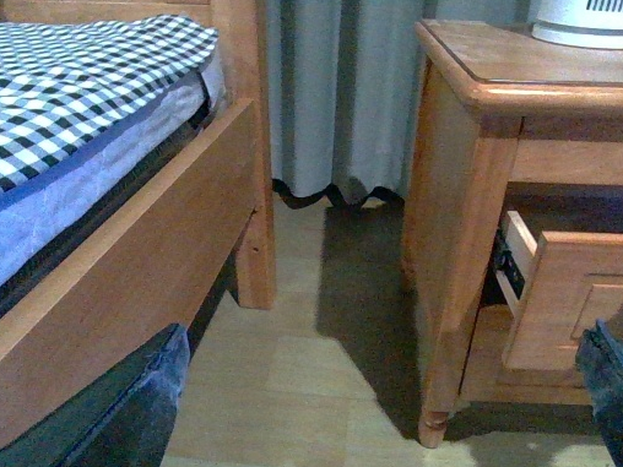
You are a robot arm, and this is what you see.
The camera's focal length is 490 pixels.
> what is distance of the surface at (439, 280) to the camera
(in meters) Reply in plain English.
Its depth is about 0.535 m.
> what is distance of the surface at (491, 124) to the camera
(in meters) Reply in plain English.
Its depth is about 0.399 m.
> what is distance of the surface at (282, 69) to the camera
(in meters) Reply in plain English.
Its depth is about 1.040 m.
